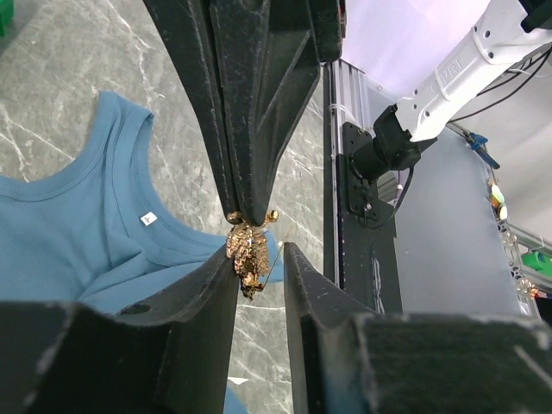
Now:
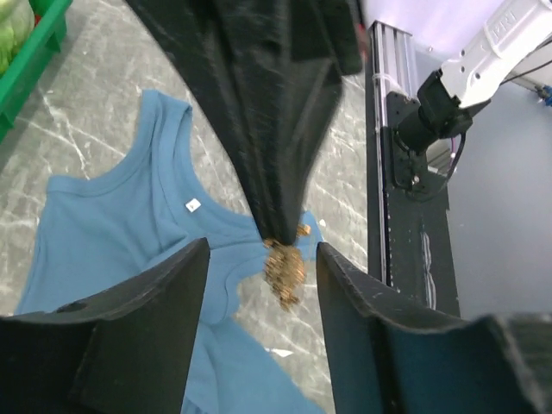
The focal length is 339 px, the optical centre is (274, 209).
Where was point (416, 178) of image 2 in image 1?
[368, 206]
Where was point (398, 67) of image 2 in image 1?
[353, 101]
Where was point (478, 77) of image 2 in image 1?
[427, 115]
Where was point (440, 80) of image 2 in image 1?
[394, 114]
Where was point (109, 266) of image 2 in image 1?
[47, 282]
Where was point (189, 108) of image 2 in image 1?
[150, 115]
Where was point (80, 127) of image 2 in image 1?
[22, 122]
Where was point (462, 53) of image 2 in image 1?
[415, 92]
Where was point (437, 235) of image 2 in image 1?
[386, 261]
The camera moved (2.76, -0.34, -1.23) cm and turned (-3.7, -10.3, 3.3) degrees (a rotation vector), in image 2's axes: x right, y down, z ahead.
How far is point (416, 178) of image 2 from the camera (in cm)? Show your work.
Match in image 1: (368, 206)
Lens distortion: small
Without the rotation = (368, 206) rotated by (3.7, 10.3, -3.3) degrees = (437, 175)
Shift in x = 437 − 416 = 21 px
Pixels from centre = 437 − 274 = 163 px
Depth = (focal length × move right − pixels from centre × move ahead) / shift = (339 × 2.76 − 163 × (-1.23)) / 21 = (935.64 − (-200.49)) / 21 = 1136.13 / 21 = 54.1 cm
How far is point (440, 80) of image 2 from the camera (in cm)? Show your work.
Match in image 1: (394, 114)
Lens distortion: small
Without the rotation = (394, 114) rotated by (3.7, 10.3, -3.3) degrees = (465, 71)
Shift in x = 465 − 440 = 25 px
Pixels from centre = 465 − 274 = 191 px
Depth = (focal length × move right − pixels from centre × move ahead) / shift = (339 × 2.76 − 191 × (-1.23)) / 25 = (935.64 − (-234.93)) / 25 = 1170.57 / 25 = 46.8 cm
